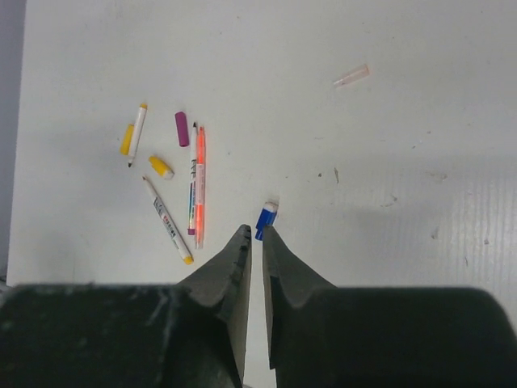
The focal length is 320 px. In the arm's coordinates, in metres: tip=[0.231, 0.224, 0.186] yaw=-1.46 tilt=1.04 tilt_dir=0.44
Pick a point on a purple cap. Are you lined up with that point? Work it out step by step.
Purple cap: pixel (180, 116)
Going straight down, the gripper lands at: (343, 226)
Offset right in the picture ≈ -0.193 m
Offset up in the picture ≈ 0.131 m
Picture right, in the arm's axes = (cos(yaw), sin(yaw)) = (cos(-1.46), sin(-1.46)) = (0.111, -0.994)
Picture up, in the arm's axes = (-sin(yaw), cos(yaw)) = (0.994, 0.111)
Move = offset right * picture right + offset up * picture up = -0.193 * (0.111, -0.994) + 0.131 * (0.994, 0.111) = (0.109, 0.206) m
New position = tip + move = (0.231, 0.224) + (0.109, 0.206) = (0.340, 0.430) m
Length of the move = sqrt(0.109^2 + 0.206^2) = 0.233 m
Lined up (within 0.02 m)? 0.233 >= 0.02, so no
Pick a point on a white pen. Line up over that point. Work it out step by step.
White pen: pixel (160, 208)
Going straight down, the gripper lands at: (343, 226)
Offset right in the picture ≈ -0.229 m
Offset up in the picture ≈ 0.019 m
Picture right, in the arm's axes = (cos(yaw), sin(yaw)) = (cos(-1.46), sin(-1.46)) = (0.111, -0.994)
Picture up, in the arm's axes = (-sin(yaw), cos(yaw)) = (0.994, 0.111)
Move = offset right * picture right + offset up * picture up = -0.229 * (0.111, -0.994) + 0.019 * (0.994, 0.111) = (-0.007, 0.230) m
New position = tip + move = (0.231, 0.224) + (-0.007, 0.230) = (0.224, 0.454) m
Length of the move = sqrt((-0.007)^2 + 0.230^2) = 0.230 m
Lined up before the move (within 0.02 m)? 0.230 >= 0.02, so no
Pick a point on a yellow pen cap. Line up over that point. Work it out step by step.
Yellow pen cap: pixel (158, 165)
Going straight down, the gripper lands at: (343, 226)
Offset right in the picture ≈ -0.227 m
Offset up in the picture ≈ 0.074 m
Picture right, in the arm's axes = (cos(yaw), sin(yaw)) = (cos(-1.46), sin(-1.46)) = (0.111, -0.994)
Picture up, in the arm's axes = (-sin(yaw), cos(yaw)) = (0.994, 0.111)
Move = offset right * picture right + offset up * picture up = -0.227 * (0.111, -0.994) + 0.074 * (0.994, 0.111) = (0.048, 0.234) m
New position = tip + move = (0.231, 0.224) + (0.048, 0.234) = (0.279, 0.458) m
Length of the move = sqrt(0.048^2 + 0.234^2) = 0.239 m
Lined up before the move (within 0.02 m)? 0.239 >= 0.02, so no
